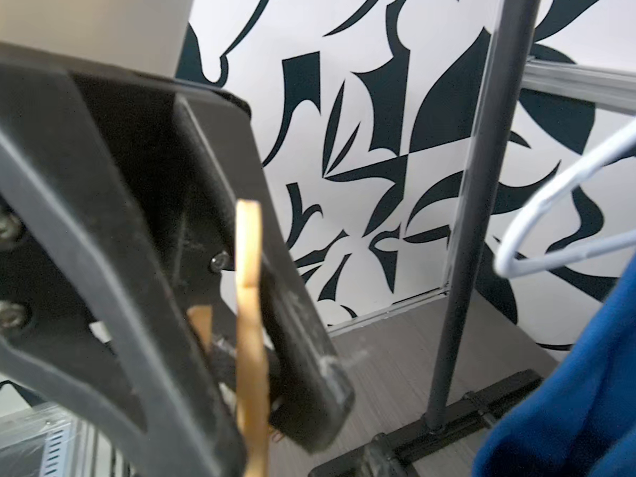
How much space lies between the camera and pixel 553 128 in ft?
1.897

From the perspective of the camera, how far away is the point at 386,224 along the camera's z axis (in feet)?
2.314

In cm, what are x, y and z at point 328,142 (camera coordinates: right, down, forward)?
(1.2, -13.9, 57.6)

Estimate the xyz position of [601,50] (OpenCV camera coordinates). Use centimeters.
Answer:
(34.9, -21.6, 50.2)

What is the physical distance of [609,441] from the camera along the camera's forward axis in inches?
6.14

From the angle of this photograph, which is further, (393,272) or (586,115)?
(393,272)

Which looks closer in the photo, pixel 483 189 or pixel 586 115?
pixel 483 189

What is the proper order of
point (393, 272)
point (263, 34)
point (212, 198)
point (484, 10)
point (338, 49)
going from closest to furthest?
point (212, 198) → point (263, 34) → point (338, 49) → point (484, 10) → point (393, 272)

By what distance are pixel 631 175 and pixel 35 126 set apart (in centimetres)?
62.6

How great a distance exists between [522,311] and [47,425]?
0.880 metres

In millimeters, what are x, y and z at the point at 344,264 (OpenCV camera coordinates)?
(47, 49, 717)

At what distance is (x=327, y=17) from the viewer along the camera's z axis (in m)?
0.489

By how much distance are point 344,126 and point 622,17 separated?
0.338 metres

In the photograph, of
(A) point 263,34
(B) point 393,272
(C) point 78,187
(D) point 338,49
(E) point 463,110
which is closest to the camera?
(C) point 78,187

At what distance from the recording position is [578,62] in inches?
20.80

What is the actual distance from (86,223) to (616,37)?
621mm

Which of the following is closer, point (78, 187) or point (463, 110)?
point (78, 187)

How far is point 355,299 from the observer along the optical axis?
77.2cm

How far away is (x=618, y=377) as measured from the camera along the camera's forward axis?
0.471 ft

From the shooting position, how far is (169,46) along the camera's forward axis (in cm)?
10.9

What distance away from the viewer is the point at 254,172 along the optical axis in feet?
0.305

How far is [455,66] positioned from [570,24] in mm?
139

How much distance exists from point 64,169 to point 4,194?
1.3 cm
